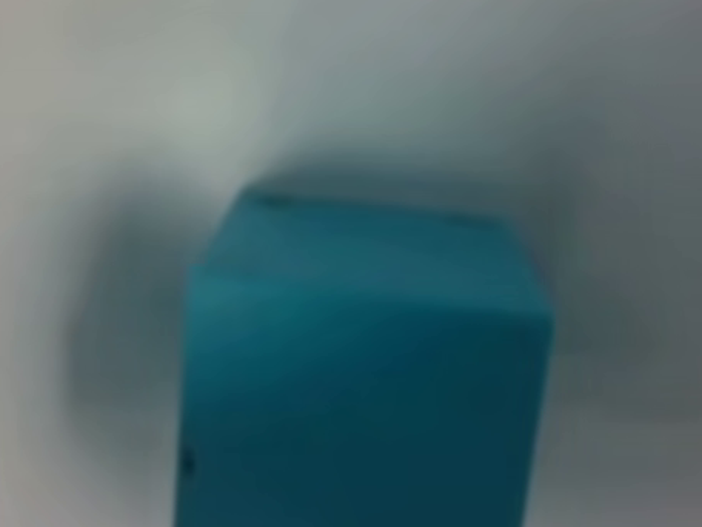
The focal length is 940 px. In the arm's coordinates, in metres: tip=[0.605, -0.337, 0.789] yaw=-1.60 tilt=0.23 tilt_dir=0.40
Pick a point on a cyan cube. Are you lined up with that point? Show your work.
Cyan cube: at (368, 341)
Spot straight below the gripper: (332, 467)
Gap right in the picture: about 0.004 m
Gap up in the picture: about 0.022 m
Picture right, in the arm's axes = (cos(yaw), sin(yaw)) = (cos(-1.60), sin(-1.60)) = (-0.029, -1.000)
Picture up, in the arm's axes = (-sin(yaw), cos(yaw)) = (1.000, -0.029)
Move = gap right * picture right + gap up * picture up = 0.004 * (-0.029, -1.000) + 0.022 * (1.000, -0.029) = (0.022, -0.005) m
Target = tip + move = (0.605, -0.337) + (0.022, -0.005) = (0.627, -0.342) m
Length of the move = sqrt(0.022^2 + (-0.005)^2) = 0.023 m
Lined up (within 0.02 m)? 0.023 >= 0.02, so no
